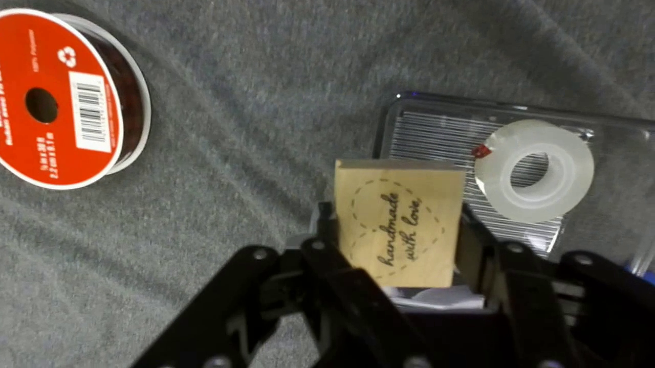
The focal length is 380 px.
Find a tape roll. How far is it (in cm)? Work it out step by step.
Pixel: (568, 165)
Endpoints: (496, 130), (571, 208)
Span in the image = sqrt((571 - 496)**2 + (208 - 130)**2) = 108 px
Physical span ~ 6.4 cm
Depth = focal length * physical span / span in the image = 380 * 6.4 / 108 = 22.5 cm
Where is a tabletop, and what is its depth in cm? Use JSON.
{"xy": [215, 220], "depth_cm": 25.6}
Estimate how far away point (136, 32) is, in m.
0.213
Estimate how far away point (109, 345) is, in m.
0.308
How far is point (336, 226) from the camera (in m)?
0.141
